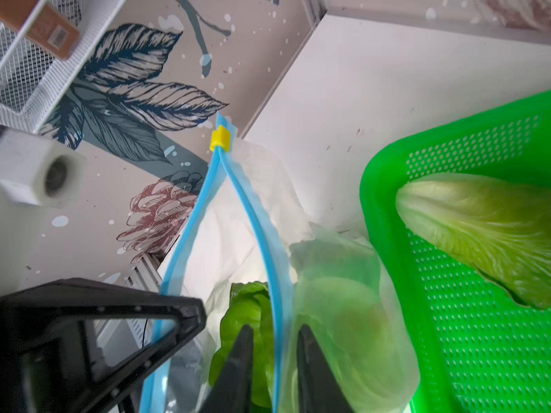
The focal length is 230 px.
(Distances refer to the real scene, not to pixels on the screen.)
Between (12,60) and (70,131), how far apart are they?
0.409 feet

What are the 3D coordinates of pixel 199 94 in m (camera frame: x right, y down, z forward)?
(-0.166, -0.229, 0.500)

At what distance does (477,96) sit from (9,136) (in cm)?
52.2

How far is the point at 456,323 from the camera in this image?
30.2cm

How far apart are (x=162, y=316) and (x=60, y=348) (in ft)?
0.138

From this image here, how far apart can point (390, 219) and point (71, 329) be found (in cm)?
33.3

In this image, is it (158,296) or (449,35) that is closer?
(158,296)

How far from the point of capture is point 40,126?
26.7 cm

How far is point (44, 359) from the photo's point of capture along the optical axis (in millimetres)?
100

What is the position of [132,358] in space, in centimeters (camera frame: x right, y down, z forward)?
(-7.3, 7.2, 11.8)

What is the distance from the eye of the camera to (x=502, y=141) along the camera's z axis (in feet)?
0.936

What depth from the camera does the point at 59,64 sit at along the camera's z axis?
0.923 feet

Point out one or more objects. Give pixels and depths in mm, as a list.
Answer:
- green tray [476,339]: 290 mm

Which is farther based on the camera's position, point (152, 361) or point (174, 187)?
point (174, 187)

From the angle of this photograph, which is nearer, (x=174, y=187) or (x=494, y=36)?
(x=494, y=36)

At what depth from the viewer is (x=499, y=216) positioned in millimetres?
231

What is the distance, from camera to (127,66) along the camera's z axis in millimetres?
391

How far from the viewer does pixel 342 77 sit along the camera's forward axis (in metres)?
0.480
